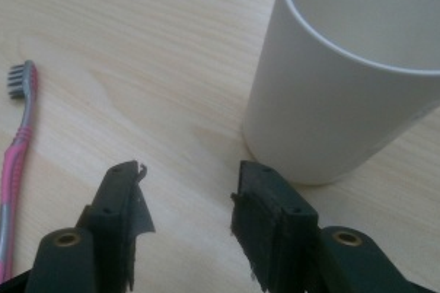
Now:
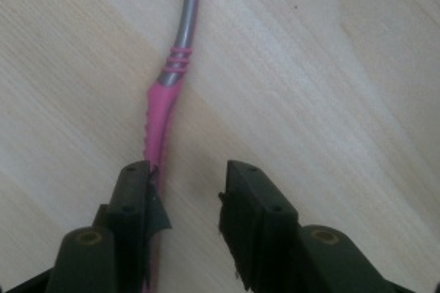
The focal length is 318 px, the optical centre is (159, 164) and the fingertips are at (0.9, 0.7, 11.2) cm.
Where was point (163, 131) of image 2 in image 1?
[12, 170]
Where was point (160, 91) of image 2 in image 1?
[12, 151]
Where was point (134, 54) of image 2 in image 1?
[0, 140]
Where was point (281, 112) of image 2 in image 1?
[91, 152]
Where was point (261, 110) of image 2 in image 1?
[79, 153]
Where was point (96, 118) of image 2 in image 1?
out of view
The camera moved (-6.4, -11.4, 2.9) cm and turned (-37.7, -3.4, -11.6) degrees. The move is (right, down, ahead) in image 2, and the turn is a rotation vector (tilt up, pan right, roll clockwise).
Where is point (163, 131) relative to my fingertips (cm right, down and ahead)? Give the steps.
In image 1: (12, 170)
Lens distortion: small
With the camera's turn undone = (12, 170) rotated by (37.7, 3.4, 11.6) degrees = (25, -108)
Parallax in y = -108 − 131 = -239 px
Pixels from centre = -108 − 164 = -272 px
Depth = (focal length × move down − pixels from centre × move ahead) / parallax = (318 × (-11.4) − (-272) × 2.9) / (-239) = (-3625.2 − (-788.8)) / (-239) = -2836.4 / (-239) = 11.9 cm
Right of the camera = (x − centre x) × depth / focal length = (163 − 159) × 11.9 / 318 = 0.1 cm
Down from the camera = (y − centre y) × depth / focal length = (131 − 164) × 11.9 / 318 = -1.2 cm
Offset = (right, down, depth) − fingertips = (0.1, -1.2, 11.9) − (0.9, 0.7, 11.2) = (-0.8, -1.9, 0.7) cm
Between the fingers? maybe
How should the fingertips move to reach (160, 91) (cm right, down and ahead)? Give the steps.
In image 1: (12, 151)
Lens distortion: small
With the camera's turn undone = (12, 151) rotated by (37.7, 3.4, 11.6) degrees = (22, -140)
Parallax in y = -140 − 91 = -231 px
Pixels from centre = -140 − 164 = -304 px
Depth = (focal length × move down − pixels from centre × move ahead) / parallax = (318 × (-11.4) − (-304) × 2.9) / (-231) = (-3625.2 − (-881.6)) / (-231) = -2743.6 / (-231) = 11.9 cm
Right of the camera = (x − centre x) × depth / focal length = (160 − 159) × 11.9 / 318 = 0.0 cm
Down from the camera = (y − centre y) × depth / focal length = (91 − 164) × 11.9 / 318 = -2.7 cm
Offset = (right, down, depth) − fingertips = (0.0, -2.7, 11.9) − (0.9, 0.7, 11.2) = (-0.9, -3.4, 0.7) cm
Between the fingers? no
